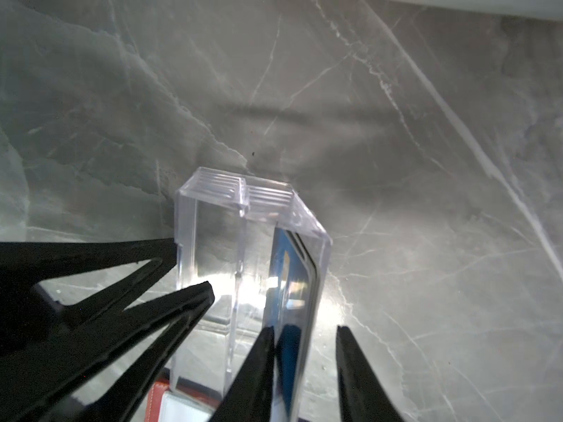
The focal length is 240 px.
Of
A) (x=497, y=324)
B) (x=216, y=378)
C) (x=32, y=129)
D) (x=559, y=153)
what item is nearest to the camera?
(x=216, y=378)

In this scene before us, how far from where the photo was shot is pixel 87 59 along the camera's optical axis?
146 millimetres

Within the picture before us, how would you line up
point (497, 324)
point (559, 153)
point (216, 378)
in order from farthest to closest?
1. point (497, 324)
2. point (559, 153)
3. point (216, 378)

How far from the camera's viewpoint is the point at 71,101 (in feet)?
0.505

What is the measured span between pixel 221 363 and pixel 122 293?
84 mm

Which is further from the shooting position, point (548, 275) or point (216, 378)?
point (548, 275)

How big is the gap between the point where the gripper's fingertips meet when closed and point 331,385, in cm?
10.4

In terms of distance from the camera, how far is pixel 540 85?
10.5 cm

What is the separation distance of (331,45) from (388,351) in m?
0.178

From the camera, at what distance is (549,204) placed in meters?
0.116

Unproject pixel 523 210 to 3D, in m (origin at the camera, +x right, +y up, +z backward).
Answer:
(0.134, 0.000, -0.120)

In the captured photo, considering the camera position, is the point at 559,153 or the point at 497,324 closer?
the point at 559,153

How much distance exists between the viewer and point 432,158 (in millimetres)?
122

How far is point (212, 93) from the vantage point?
13.7 centimetres

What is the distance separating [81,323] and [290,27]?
0.171 metres

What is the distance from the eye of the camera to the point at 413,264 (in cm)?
13.8

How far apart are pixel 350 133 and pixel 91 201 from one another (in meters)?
0.171

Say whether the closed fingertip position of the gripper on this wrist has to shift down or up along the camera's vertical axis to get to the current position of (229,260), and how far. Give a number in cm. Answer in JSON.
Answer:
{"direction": "up", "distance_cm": 1.8}

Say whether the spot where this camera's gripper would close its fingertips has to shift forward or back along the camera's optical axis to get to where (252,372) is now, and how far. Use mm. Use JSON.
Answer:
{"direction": "back", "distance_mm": 31}

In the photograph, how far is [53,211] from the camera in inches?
6.90

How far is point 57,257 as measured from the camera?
113 millimetres

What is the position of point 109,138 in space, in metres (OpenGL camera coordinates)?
(-0.104, 0.042, -0.155)

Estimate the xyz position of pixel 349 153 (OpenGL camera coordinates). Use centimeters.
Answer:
(3.9, 3.0, -13.0)

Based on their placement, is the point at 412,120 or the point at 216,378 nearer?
the point at 216,378

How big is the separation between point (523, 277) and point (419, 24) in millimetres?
145

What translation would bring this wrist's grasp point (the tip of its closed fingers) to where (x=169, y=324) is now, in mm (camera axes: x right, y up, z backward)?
(-59, -1, -22)

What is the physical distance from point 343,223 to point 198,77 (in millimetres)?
114
